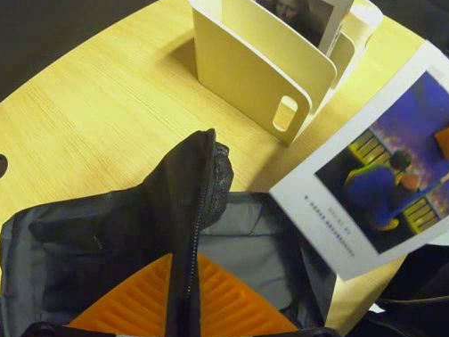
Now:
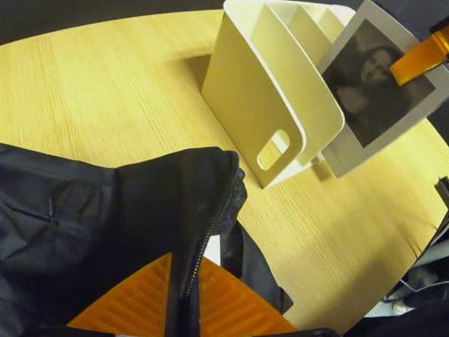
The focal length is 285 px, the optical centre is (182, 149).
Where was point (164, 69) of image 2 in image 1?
[155, 70]
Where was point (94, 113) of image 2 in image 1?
[117, 136]
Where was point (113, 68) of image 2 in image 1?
[110, 88]
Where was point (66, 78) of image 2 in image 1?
[73, 114]
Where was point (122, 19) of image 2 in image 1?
[91, 38]
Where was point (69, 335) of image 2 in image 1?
on the gripper
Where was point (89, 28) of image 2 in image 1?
[66, 58]
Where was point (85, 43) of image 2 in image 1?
[70, 74]
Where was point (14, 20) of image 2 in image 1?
out of view
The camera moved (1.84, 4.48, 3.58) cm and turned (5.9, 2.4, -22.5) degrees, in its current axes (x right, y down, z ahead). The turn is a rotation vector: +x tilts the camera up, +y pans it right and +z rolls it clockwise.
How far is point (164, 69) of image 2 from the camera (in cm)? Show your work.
In image 1: (155, 70)
Lens distortion: too large to triangulate
Depth ≈ 53.6 cm
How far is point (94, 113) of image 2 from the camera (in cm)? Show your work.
In image 1: (117, 136)
Lens distortion: too large to triangulate
Depth ≈ 45.2 cm
